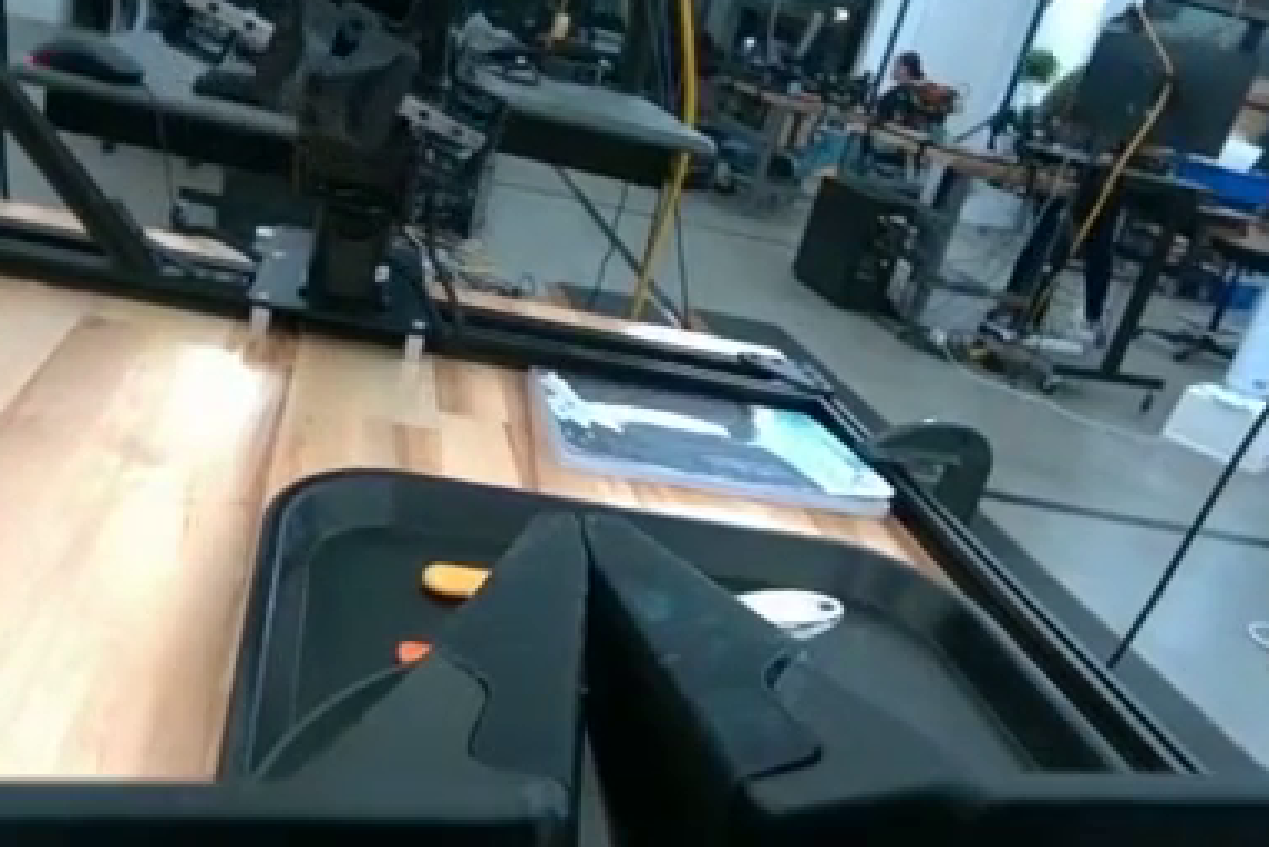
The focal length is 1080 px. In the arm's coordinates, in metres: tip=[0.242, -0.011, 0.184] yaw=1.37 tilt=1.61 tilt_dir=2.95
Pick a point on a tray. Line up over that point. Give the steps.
Tray: pixel (357, 526)
Going straight down, the gripper lands: below the picture
Offset right in the picture ≈ -0.030 m
Offset up in the picture ≈ 0.383 m
Picture right, in the arm's axes = (cos(yaw), sin(yaw)) = (cos(1.37), sin(1.37)) = (0.199, 0.980)
Picture up, in the arm's axes = (-sin(yaw), cos(yaw)) = (-0.980, 0.199)
Move = offset right × picture right + offset up × picture up = -0.030 × (0.199, 0.980) + 0.383 × (-0.980, 0.199) = (-0.381, 0.047) m
Goal = tip + move = (0.242, -0.011) + (-0.381, 0.047) = (-0.139, 0.036) m
Distance to move = √((-0.381)² + 0.047²) = 0.384 m
Lined up already (within 0.02 m)? 0.384 ≥ 0.02, so no
